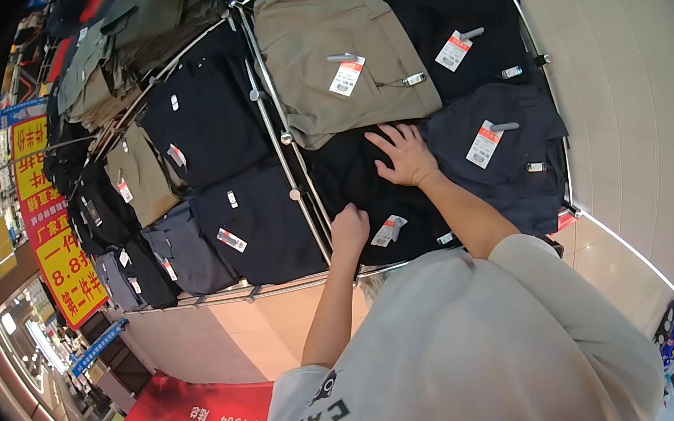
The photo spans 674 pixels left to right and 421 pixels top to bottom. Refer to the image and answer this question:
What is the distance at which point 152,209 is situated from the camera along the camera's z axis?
693mm

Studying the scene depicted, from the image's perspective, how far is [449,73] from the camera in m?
0.426

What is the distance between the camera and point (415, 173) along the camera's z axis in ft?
1.667

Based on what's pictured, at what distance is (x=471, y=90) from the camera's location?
1.368 ft

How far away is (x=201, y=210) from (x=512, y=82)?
0.825 meters

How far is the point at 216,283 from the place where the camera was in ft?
2.642

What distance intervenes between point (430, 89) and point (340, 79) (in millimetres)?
180

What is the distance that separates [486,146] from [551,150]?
0.165m

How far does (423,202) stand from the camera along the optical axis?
53.2 centimetres

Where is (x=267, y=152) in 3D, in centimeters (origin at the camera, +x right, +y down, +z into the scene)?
(-16.3, -13.5, 57.5)

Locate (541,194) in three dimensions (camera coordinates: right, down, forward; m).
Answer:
(0.439, -0.042, 0.429)

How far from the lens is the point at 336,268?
0.459 metres

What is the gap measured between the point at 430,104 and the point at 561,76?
12.34 inches

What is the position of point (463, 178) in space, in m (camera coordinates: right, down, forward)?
(0.258, -0.069, 0.483)

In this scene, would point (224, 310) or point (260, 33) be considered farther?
point (224, 310)

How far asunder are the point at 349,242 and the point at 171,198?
0.581m

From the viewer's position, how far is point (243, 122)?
21.18 inches

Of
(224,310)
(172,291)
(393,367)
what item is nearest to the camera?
(393,367)

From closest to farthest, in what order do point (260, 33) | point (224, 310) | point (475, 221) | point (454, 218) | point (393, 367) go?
point (393, 367) < point (475, 221) < point (454, 218) < point (260, 33) < point (224, 310)

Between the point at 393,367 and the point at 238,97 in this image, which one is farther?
the point at 238,97

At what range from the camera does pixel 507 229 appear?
28.1cm

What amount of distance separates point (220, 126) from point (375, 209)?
409 millimetres
